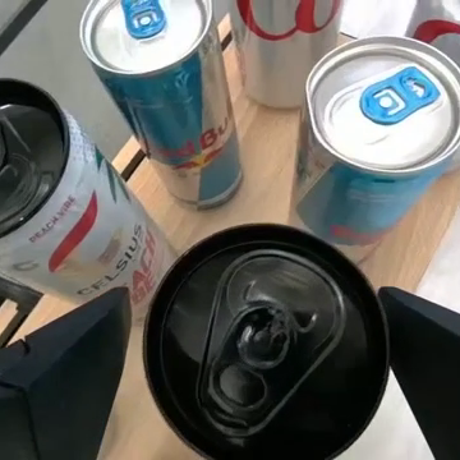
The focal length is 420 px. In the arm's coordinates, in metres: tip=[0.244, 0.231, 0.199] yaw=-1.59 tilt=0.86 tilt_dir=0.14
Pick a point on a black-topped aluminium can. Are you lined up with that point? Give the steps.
Black-topped aluminium can: pixel (9, 189)
Going straight down, the gripper lands at: (254, 306)
Error right in the picture: about -0.065 m
Error up in the picture: about 0.030 m
Picture right, in the arm's axes = (cos(yaw), sin(yaw)) = (cos(-1.59), sin(-1.59)) = (-0.019, -1.000)
Picture up, in the arm's axes = (-sin(yaw), cos(yaw)) = (1.000, -0.019)
Move = error right * picture right + error up * picture up = -0.065 * (-0.019, -1.000) + 0.030 * (1.000, -0.019) = (0.031, 0.064) m
New position = tip + move = (0.244, 0.231) + (0.031, 0.064) = (0.275, 0.295) m
Distance to move = sqrt(0.031^2 + 0.064^2) = 0.071 m
Lined up (within 0.02 m)? 0.071 >= 0.02, so no
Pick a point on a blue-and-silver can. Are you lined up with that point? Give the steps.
Blue-and-silver can: pixel (386, 114)
Going straight down, the gripper lands at: (254, 306)
Error right in the picture: about 0.044 m
Error up in the picture: about 0.058 m
Picture right, in the arm's axes = (cos(yaw), sin(yaw)) = (cos(-1.59), sin(-1.59)) = (-0.019, -1.000)
Picture up, in the arm's axes = (-sin(yaw), cos(yaw)) = (1.000, -0.019)
Move = error right * picture right + error up * picture up = 0.044 * (-0.019, -1.000) + 0.058 * (1.000, -0.019) = (0.057, -0.045) m
New position = tip + move = (0.244, 0.231) + (0.057, -0.045) = (0.301, 0.186) m
Distance to move = sqrt(0.057^2 + (-0.045)^2) = 0.073 m
Lined up (within 0.02 m)? 0.073 >= 0.02, so no
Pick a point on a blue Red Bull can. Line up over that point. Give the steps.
Blue Red Bull can: pixel (151, 42)
Going straight down, the gripper lands at: (254, 306)
Error right in the picture: about -0.033 m
Error up in the picture: about 0.098 m
Picture right, in the arm's axes = (cos(yaw), sin(yaw)) = (cos(-1.59), sin(-1.59)) = (-0.019, -1.000)
Picture up, in the arm's axes = (-sin(yaw), cos(yaw)) = (1.000, -0.019)
Move = error right * picture right + error up * picture up = -0.033 * (-0.019, -1.000) + 0.098 * (1.000, -0.019) = (0.099, 0.031) m
New position = tip + move = (0.244, 0.231) + (0.099, 0.031) = (0.343, 0.262) m
Distance to move = sqrt(0.099^2 + 0.031^2) = 0.104 m
Lined up to begin with (within 0.02 m)? 0.104 >= 0.02, so no
